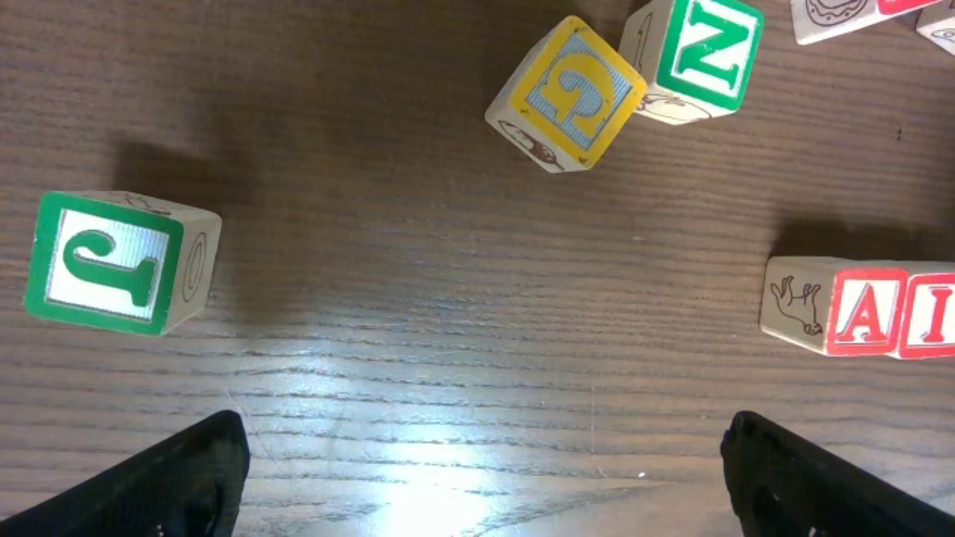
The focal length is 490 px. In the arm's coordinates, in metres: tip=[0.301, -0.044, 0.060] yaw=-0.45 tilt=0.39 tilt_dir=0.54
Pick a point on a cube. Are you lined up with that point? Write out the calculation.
Cube: pixel (861, 313)
Where the gripper would land: (431, 340)
Offset right in the image ≈ 0.141 m
Offset up in the image ≈ 0.010 m
Image right, in the arm's axes = (cos(yaw), sin(yaw)) = (cos(-0.45), sin(-0.45)) = (0.900, -0.435)
Image up, in the arm's axes = (-sin(yaw), cos(yaw)) = (0.435, 0.900)
Move = offset right × image right + offset up × image up = 0.141 × (0.900, -0.435) + 0.010 × (0.435, 0.900) = (0.131, -0.052) m
New position = tip + move = (0.301, -0.044) + (0.131, -0.052) = (0.432, -0.096) m
Length of the move = √(0.131² + (-0.052)²) = 0.141 m
Lined up (within 0.02 m)? 0.141 ≥ 0.02, so no
